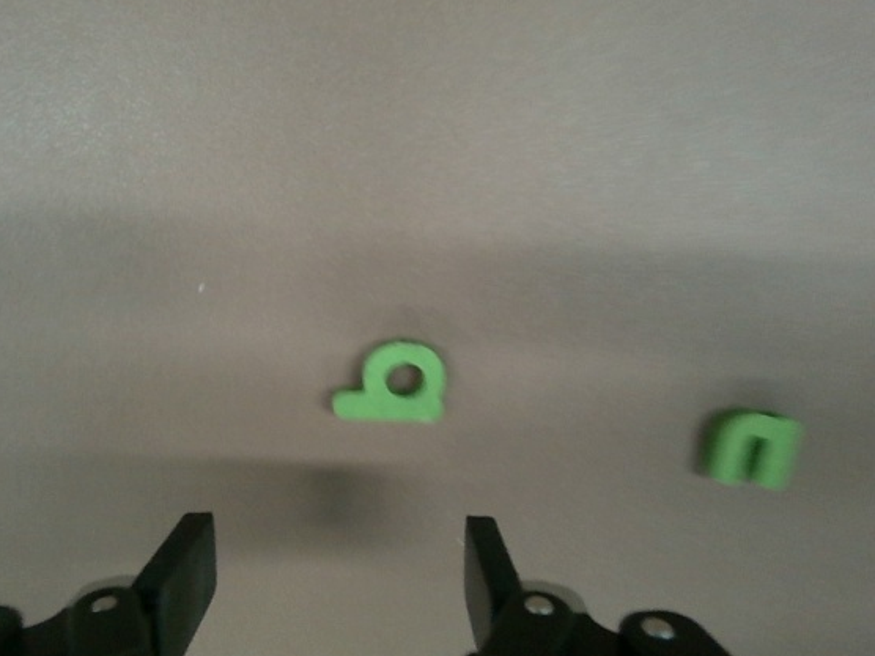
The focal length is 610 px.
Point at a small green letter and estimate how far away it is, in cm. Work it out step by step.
Location: (376, 401)
Endpoints: (388, 343), (388, 420)
Span in the image = 420 - 343 = 77 px
Actual span ≈ 2.3 cm
Depth = focal length × actual span / span in the image = 610 × 2.3 / 77 = 18.2 cm
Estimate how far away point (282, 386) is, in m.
0.184
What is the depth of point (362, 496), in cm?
19.2
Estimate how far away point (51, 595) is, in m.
0.194
